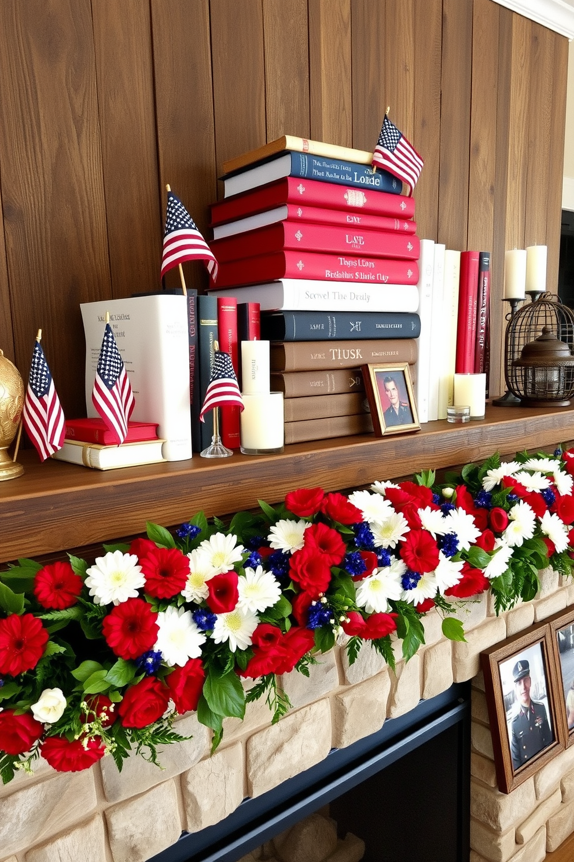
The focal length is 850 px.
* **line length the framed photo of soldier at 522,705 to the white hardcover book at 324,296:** 75.7 centimeters
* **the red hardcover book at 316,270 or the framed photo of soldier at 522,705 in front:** the red hardcover book
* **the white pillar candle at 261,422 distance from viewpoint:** 94.1 centimeters
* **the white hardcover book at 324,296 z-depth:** 100.9 centimeters
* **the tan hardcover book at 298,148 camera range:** 97.2 centimeters
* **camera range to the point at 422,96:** 135.5 centimeters
